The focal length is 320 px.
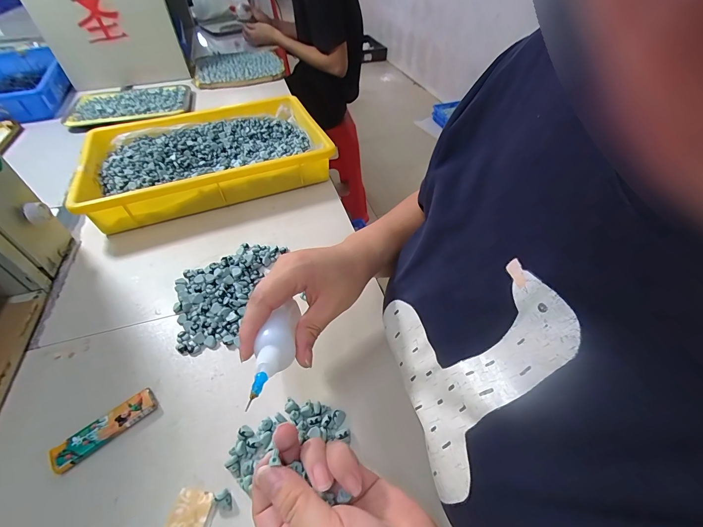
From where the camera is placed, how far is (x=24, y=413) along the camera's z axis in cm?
29.4

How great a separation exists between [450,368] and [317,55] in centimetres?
118.0

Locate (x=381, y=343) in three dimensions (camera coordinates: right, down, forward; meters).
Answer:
(0.032, 0.086, 0.342)

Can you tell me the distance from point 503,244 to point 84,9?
1121 millimetres

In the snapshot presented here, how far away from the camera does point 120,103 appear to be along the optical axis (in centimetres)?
75.2

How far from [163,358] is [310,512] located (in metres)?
0.234

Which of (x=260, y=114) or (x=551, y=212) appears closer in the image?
(x=551, y=212)

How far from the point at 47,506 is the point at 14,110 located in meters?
0.906

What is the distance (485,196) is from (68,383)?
1.367ft

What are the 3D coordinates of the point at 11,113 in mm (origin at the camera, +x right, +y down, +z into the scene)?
(-787, -347, 737)

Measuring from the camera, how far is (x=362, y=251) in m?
0.283

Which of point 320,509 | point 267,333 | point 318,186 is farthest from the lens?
point 318,186

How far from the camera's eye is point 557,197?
181 millimetres

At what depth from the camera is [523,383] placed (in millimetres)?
175

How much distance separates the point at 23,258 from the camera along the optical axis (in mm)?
365

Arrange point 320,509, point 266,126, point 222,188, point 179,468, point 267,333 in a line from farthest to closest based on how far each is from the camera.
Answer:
point 266,126 > point 222,188 > point 179,468 > point 267,333 > point 320,509

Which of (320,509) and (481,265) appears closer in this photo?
(320,509)

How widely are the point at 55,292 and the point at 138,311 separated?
123mm

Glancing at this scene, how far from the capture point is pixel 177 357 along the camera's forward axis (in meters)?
0.327

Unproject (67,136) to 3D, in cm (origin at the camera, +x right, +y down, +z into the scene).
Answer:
(-70.2, -31.4, 78.7)

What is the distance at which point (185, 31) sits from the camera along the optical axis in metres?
1.368

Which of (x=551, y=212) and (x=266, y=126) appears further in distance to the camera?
(x=266, y=126)

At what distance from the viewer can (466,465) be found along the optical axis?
18.6 cm
